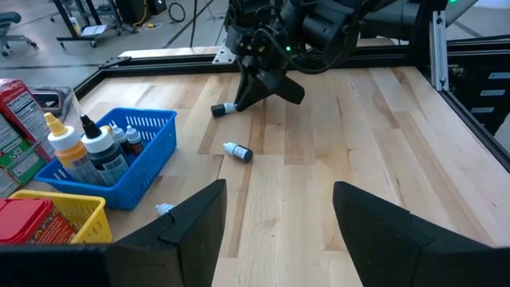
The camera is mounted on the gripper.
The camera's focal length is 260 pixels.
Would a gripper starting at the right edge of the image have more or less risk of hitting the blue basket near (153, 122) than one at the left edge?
less
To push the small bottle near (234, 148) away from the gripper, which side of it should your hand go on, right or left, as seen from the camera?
right
